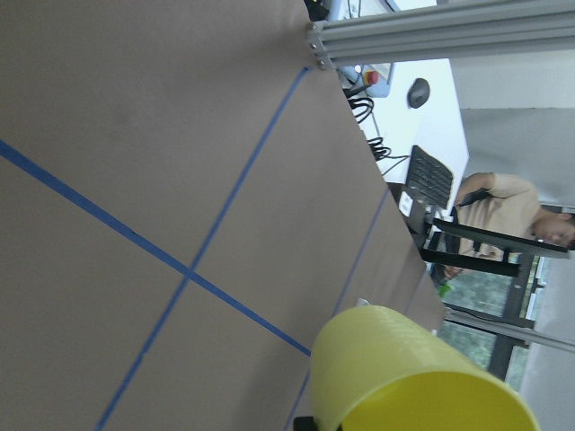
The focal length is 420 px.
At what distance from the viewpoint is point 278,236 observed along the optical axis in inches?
24.88

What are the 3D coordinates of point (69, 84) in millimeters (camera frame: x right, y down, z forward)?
(-188, -115, 360)

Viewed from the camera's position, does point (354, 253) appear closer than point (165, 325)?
No

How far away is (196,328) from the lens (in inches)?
20.63

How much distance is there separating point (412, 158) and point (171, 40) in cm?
97.3

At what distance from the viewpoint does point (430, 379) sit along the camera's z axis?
0.174 meters

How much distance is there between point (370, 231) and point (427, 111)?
2.064 feet

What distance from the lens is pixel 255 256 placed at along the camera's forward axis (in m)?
0.596

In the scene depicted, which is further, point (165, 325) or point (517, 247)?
point (517, 247)

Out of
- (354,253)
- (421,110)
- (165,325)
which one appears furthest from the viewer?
(421,110)

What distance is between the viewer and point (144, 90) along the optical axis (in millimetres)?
417

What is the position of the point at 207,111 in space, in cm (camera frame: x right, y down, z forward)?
(-9.4, -12.4, 48.6)

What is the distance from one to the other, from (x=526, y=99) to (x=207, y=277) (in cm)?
227.9

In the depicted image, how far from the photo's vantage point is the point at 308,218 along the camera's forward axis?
2.272ft

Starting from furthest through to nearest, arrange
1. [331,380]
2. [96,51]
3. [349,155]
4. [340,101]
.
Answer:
[349,155], [340,101], [96,51], [331,380]

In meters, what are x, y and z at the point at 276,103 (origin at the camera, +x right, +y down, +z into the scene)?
(-0.016, -0.159, 0.581)

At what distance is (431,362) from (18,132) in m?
0.348

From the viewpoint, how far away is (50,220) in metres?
0.364

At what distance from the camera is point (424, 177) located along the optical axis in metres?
1.350

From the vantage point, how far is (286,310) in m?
0.680

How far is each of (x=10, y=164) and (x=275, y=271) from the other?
1.273ft

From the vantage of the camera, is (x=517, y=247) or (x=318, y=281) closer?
(x=318, y=281)

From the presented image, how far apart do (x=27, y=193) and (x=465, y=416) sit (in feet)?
1.158
